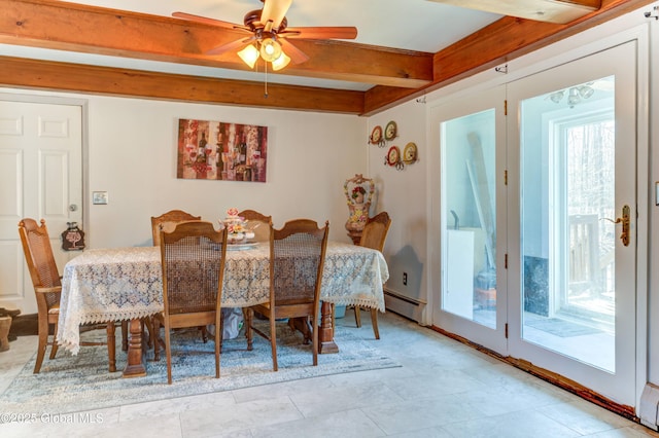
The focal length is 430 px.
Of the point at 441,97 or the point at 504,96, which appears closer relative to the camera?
the point at 504,96

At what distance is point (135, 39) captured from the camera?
9.75 ft

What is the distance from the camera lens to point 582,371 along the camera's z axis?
8.36 ft

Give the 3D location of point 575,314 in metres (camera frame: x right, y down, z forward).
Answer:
(1.53, 0.59, 2.68)

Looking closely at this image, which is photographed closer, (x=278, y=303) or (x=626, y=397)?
(x=626, y=397)

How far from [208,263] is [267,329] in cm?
150

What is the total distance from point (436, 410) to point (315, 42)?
9.19ft

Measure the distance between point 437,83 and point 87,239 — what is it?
12.1ft

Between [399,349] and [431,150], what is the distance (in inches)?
71.3

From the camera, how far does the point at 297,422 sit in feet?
7.41

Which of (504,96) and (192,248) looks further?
(504,96)

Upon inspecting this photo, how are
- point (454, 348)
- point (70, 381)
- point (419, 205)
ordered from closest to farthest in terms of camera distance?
point (70, 381)
point (454, 348)
point (419, 205)

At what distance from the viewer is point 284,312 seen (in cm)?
302

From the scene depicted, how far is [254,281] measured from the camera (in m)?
2.96

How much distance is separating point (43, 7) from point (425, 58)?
9.58 ft

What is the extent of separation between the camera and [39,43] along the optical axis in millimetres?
2820

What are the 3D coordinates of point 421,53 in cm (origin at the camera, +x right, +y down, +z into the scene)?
(82, -148, 383)

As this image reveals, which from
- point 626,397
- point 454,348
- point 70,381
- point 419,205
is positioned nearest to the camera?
point 626,397

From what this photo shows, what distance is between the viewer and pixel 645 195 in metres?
2.21

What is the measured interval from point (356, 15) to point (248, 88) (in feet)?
6.49

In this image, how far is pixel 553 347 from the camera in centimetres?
277

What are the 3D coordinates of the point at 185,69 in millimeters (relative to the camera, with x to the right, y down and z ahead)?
(-1419, -1480, 4242)

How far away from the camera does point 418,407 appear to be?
2.42m
